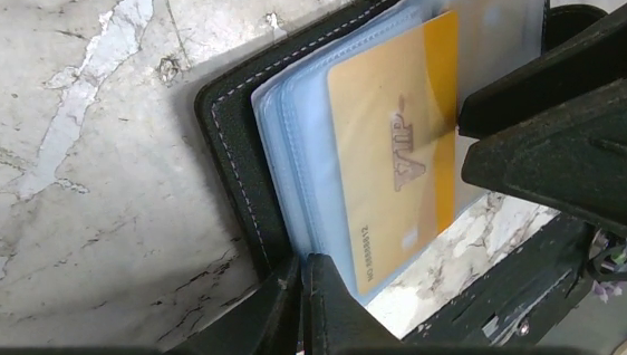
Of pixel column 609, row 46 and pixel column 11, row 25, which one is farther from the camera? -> Pixel column 609, row 46
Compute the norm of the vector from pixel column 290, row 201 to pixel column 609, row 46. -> 4.4 inches
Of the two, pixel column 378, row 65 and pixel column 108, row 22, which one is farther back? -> Pixel column 378, row 65
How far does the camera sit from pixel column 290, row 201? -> 5.2 inches
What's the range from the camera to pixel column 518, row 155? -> 5.4 inches
